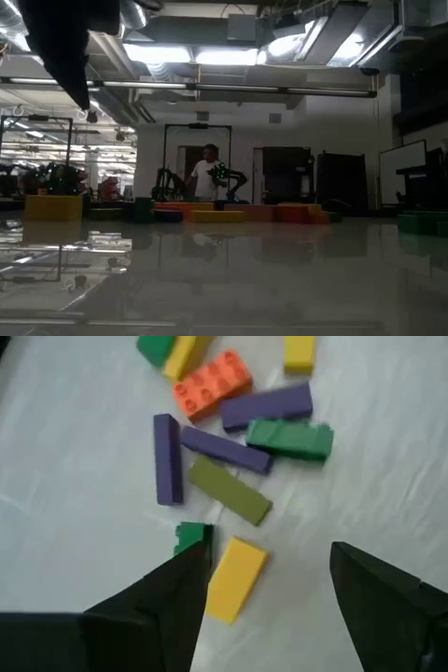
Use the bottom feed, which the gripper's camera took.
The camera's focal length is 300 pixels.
Q1. dist the yellow block seen at 234,580 to the small green block seen at 190,534? Tell me briefly.
A1. Just about 1.9 inches.

Q2. For the surface at 375,589 and the small green block seen at 190,534, whose distance to the camera is larger? Tell me briefly.
A2. Probably the small green block seen at 190,534.

Q3. dist the surface at 99,421 to the surface at 161,390? Tell me briefly.
A3. Approximately 2.7 inches.

Q4. please estimate depth for the yellow block seen at 234,580
Answer in a sentence.
A4. It's about 8.9 inches away.

Q5. Determine the distance from the surface at 304,357 to the surface at 41,630. Tell me briefly.
A5. About 10.3 inches apart.

Q6. Who's closer to the camera, the surface at 99,421 or the surface at 304,357? Tell me briefly.
A6. The surface at 304,357.

Q7. distance from the surface at 413,378 to the surface at 375,589? Tell me briefly.
A7. ~9.3 inches

Q8. If I'm looking through this camera, how far away is the surface at 41,630? Tell me briefly.
A8. 1.4 inches from the camera.

